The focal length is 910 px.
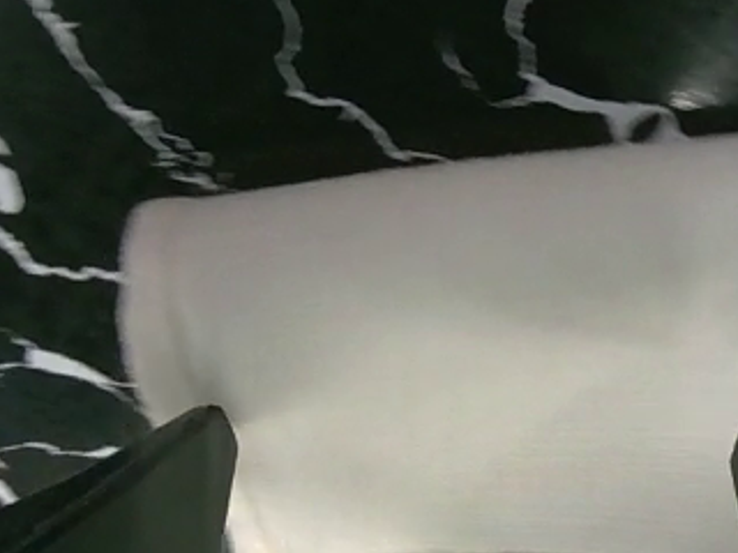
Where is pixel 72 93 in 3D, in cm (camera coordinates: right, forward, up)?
(-5.2, 17.0, 3.3)

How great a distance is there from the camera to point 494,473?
0.18 meters

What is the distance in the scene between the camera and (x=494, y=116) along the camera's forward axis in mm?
156

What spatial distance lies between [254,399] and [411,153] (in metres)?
0.06

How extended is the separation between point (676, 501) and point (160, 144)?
122 mm

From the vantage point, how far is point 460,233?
6.28 inches

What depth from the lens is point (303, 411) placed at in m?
0.18

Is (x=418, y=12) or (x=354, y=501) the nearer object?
(x=418, y=12)

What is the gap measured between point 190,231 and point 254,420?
4.0cm

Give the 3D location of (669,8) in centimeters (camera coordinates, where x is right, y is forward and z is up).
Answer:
(4.9, 14.3, 4.3)

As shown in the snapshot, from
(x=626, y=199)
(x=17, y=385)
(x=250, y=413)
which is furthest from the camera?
(x=17, y=385)

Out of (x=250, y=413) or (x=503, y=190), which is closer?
(x=503, y=190)

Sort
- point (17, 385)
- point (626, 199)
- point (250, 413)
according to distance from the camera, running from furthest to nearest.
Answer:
1. point (17, 385)
2. point (250, 413)
3. point (626, 199)

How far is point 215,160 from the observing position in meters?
0.17

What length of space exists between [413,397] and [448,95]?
0.189ft

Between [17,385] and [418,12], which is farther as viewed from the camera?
[17,385]

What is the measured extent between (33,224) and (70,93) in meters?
0.03

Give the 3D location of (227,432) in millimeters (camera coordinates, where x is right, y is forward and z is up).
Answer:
(-24, 158, -27)

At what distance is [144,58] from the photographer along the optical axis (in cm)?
16.5

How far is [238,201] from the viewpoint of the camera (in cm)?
16.5

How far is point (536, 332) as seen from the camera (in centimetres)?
16.5

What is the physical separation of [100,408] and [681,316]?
0.397ft

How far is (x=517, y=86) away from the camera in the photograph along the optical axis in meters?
0.15
